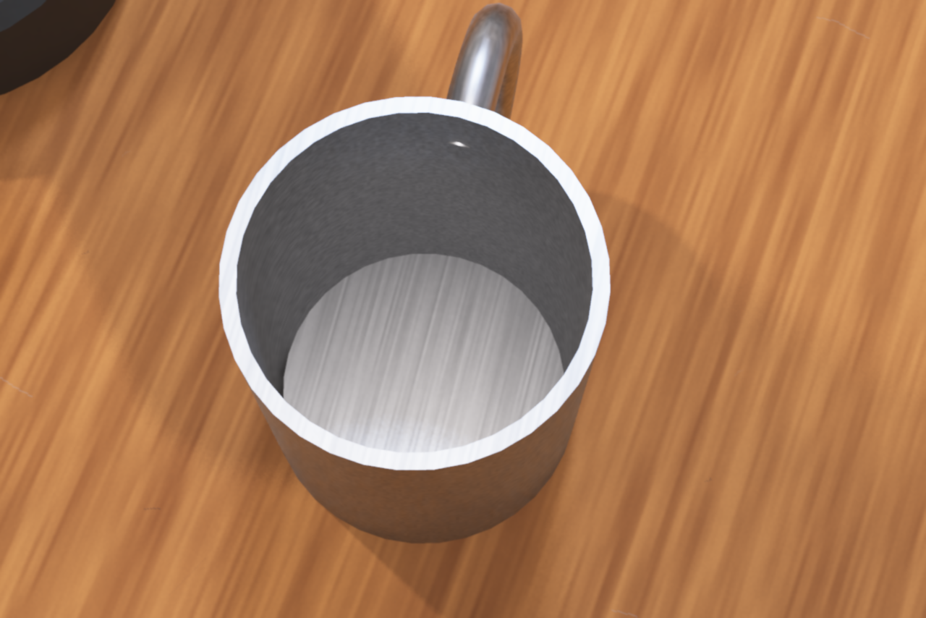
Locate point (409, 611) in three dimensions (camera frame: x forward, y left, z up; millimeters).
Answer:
(364, 12, -67)

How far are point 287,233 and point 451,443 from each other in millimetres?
70

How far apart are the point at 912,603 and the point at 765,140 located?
11.3 centimetres

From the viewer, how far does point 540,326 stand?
0.379 m

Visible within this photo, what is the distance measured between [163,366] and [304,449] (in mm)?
92

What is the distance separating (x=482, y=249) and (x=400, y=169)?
0.151ft

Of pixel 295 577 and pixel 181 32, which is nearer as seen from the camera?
pixel 295 577

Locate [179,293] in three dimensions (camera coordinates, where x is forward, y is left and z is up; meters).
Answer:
(0.385, 0.066, 0.004)

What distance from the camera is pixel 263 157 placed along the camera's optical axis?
0.395 m

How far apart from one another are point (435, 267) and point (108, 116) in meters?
0.088

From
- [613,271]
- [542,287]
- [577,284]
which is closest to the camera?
[577,284]

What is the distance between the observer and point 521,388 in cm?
37.5

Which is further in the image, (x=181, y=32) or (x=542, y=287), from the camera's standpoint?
(x=181, y=32)

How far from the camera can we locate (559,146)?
39.6cm

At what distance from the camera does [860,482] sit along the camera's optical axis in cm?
37.3

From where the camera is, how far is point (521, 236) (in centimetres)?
34.7

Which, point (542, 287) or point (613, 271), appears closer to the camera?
point (542, 287)

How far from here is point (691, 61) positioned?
0.402 meters

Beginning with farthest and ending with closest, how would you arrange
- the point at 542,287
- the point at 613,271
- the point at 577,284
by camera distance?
the point at 613,271
the point at 542,287
the point at 577,284

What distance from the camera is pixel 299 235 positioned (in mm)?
335

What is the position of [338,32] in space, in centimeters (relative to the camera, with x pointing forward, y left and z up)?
(40.4, 3.0, 6.8)

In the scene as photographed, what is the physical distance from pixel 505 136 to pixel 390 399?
0.299ft

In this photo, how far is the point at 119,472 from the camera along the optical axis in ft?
1.224
